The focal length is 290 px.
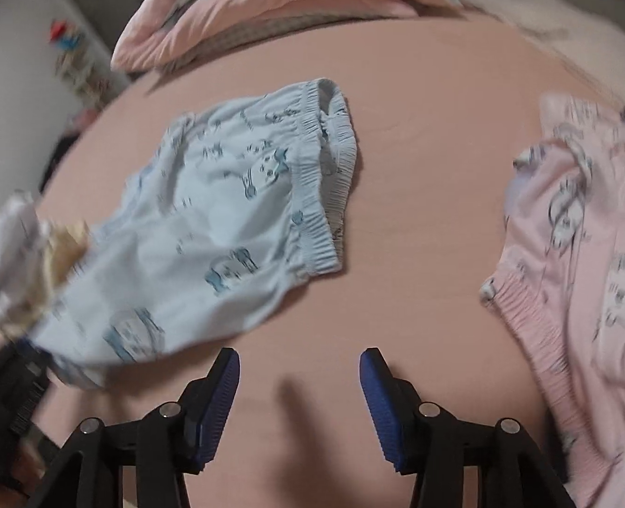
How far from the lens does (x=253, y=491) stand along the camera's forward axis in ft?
0.423

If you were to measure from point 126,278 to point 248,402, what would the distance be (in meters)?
0.129

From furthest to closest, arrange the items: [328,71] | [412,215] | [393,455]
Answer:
[328,71]
[412,215]
[393,455]

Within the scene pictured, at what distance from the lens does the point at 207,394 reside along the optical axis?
79 millimetres

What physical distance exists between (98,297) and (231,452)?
0.147 m

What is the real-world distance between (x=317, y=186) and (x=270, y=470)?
0.627 feet

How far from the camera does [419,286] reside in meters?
0.166

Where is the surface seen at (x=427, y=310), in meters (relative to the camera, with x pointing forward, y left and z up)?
(0.157, -0.069, -0.033)

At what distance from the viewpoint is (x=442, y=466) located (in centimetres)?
4.8

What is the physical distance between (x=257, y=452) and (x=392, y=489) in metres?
0.085

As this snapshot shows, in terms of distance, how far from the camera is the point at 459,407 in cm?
12.2

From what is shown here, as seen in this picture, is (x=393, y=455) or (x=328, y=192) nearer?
(x=393, y=455)

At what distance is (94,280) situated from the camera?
171 mm

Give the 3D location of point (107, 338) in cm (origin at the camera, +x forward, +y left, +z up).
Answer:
(15.4, 14.2, -5.6)

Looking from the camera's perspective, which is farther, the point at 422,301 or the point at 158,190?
the point at 158,190

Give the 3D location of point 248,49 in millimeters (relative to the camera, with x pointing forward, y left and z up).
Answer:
(584, 157, 533)

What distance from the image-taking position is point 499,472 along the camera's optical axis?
0.043 metres

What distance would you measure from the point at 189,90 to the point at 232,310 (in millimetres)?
625

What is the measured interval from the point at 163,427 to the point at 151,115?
29.66 inches

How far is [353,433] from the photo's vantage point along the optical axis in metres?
0.134

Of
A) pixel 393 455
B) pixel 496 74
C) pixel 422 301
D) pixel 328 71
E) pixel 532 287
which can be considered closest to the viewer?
pixel 393 455

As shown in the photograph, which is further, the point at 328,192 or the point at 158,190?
the point at 158,190

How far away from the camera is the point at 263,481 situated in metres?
0.131
